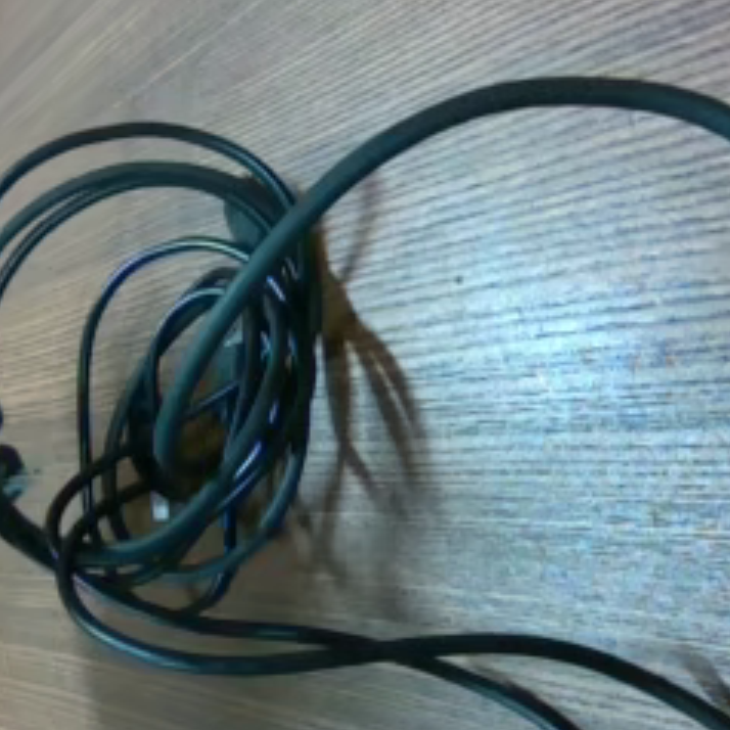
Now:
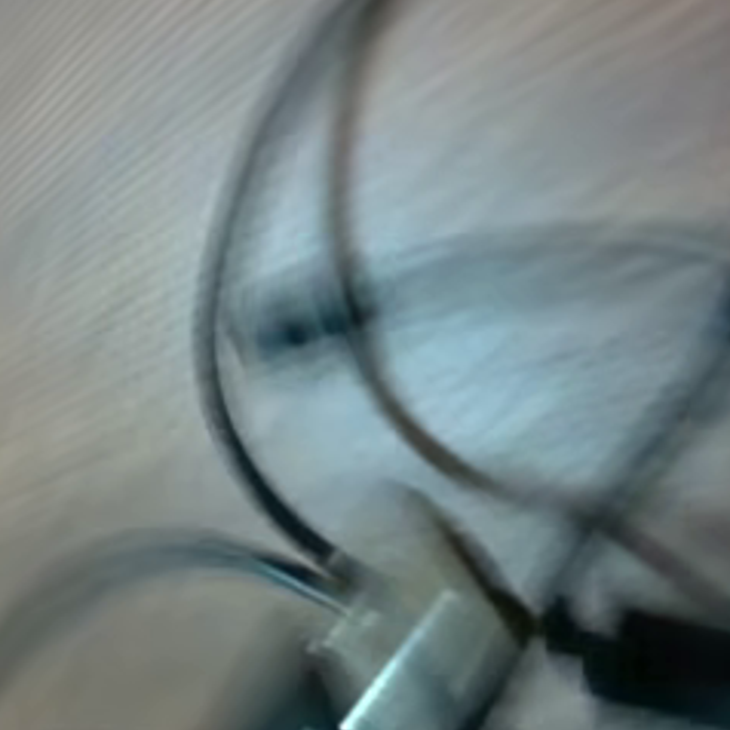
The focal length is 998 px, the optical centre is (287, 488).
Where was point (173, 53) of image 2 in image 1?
[608, 0]
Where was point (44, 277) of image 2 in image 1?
[403, 173]
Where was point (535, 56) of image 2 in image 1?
out of view
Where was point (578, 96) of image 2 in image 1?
out of view
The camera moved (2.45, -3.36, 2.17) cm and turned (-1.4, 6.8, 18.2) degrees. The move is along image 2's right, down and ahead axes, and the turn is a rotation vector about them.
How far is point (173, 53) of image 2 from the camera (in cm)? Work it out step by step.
In image 1: (608, 0)
Lens distortion: small
Corrected for the turn = (608, 0) rotated by (1.4, -6.8, -18.2) degrees = (318, -77)
Disparity in x = 318 - 173 = 145 px
Pixels from centre = 318 - 287 = 31 px
Depth = (focal length * move right - pixels from centre * move ahead) / disparity = (998 * 2.45 - 31 * 2.17) / 145 = (2445.1 - 67.27) / 145 = 2377.83 / 145 = 16.4 cm
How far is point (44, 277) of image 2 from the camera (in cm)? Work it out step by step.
In image 1: (403, 173)
Lens distortion: small
Corrected for the turn = (403, 173) rotated by (1.4, -6.8, -18.2) degrees = (178, 145)
Disparity in x = 178 - 44 = 134 px
Pixels from centre = 178 - 287 = -109 px
Depth = (focal length * move right - pixels from centre * move ahead) / disparity = (998 * 2.45 - (-109) * 2.17) / 134 = (2445.1 - (-236.53)) / 134 = 2681.63 / 134 = 20.0 cm
